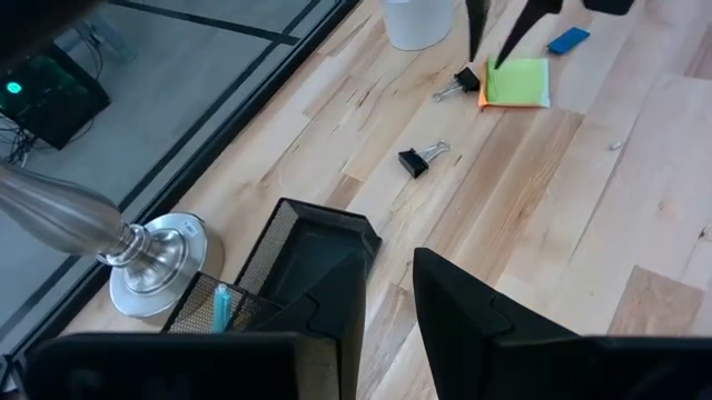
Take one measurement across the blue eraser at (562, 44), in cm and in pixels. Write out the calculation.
Physical span ≈ 5.4 cm
Endpoints: (549, 54), (583, 29)
Apparent span = √((583 - 549)² + (54 - 29)²) = 42 px
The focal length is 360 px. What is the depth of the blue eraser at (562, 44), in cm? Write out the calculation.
Distance = focal length × physical span / apparent span = 360 × 5.4 / 42 = 46.3 cm
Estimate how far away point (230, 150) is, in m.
0.516
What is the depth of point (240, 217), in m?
0.447
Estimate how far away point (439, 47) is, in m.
0.506
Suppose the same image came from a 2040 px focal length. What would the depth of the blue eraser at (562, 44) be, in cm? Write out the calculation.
Distance = focal length × physical span / apparent span = 2040 × 5.4 / 42 = 262.3 cm
